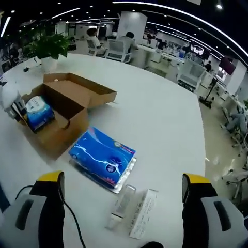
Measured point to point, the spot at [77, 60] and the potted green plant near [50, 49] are 37.4 centimeters apart.
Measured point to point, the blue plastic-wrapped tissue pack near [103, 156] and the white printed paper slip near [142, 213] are 14.6 centimeters apart.
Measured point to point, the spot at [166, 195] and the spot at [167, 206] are 3.4 centimeters apart.
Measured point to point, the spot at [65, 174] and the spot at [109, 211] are 14.7 centimeters apart.
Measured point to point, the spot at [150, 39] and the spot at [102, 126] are 594.1 centimeters apart.
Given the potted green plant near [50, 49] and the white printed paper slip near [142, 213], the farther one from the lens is the potted green plant.
